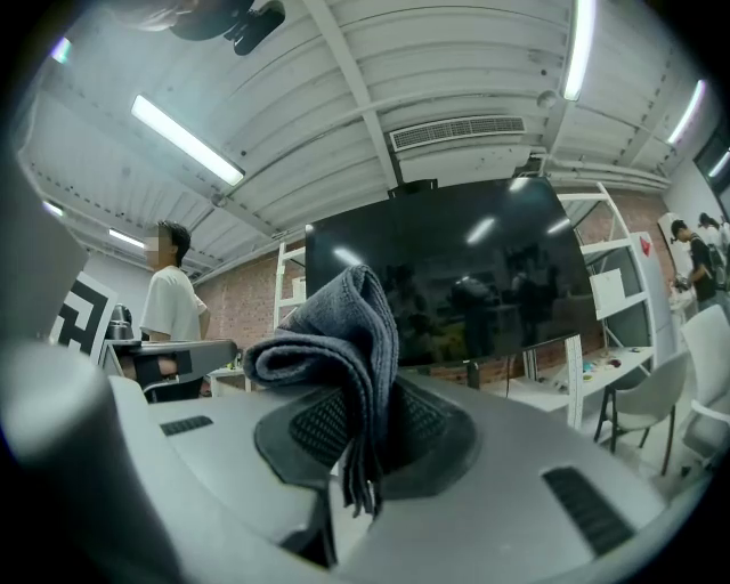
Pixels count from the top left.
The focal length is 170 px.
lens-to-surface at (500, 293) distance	0.52 m.
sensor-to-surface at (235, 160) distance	1.26 m.
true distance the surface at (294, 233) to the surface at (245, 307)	1.43 m.
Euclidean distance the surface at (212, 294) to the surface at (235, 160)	2.85 m.
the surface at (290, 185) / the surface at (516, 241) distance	2.22 m.
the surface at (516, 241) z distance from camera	0.52 m.
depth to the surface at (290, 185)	1.76 m.
